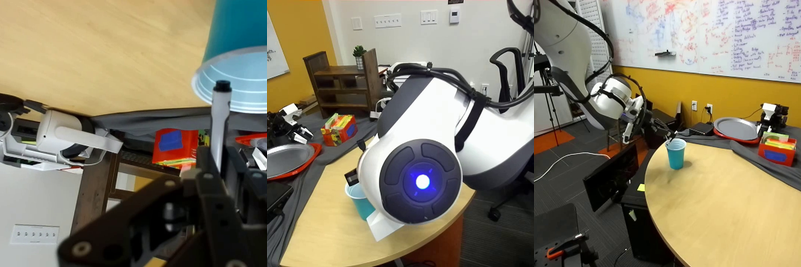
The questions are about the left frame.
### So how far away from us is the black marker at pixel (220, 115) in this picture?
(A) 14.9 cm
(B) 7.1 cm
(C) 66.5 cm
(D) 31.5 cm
A

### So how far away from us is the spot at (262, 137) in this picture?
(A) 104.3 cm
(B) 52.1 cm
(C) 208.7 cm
B

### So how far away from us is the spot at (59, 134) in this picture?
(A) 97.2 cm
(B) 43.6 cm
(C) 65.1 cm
C

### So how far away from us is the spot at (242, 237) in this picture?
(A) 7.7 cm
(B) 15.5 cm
A

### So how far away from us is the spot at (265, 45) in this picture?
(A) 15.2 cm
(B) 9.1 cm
A

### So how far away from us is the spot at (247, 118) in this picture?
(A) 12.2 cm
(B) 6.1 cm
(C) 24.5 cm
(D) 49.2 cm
D

